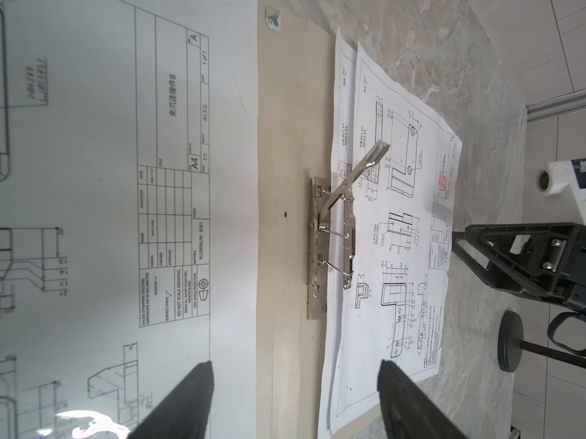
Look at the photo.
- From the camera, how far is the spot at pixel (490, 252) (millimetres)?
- Estimated at 251 millimetres.
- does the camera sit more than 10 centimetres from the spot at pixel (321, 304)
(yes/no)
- yes
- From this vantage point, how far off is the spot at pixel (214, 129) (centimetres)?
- I'd estimate 14 centimetres.
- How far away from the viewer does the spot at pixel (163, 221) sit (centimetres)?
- It's about 13 centimetres away.
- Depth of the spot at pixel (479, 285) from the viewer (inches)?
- The depth is 16 inches.
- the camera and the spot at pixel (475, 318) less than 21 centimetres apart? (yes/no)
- no
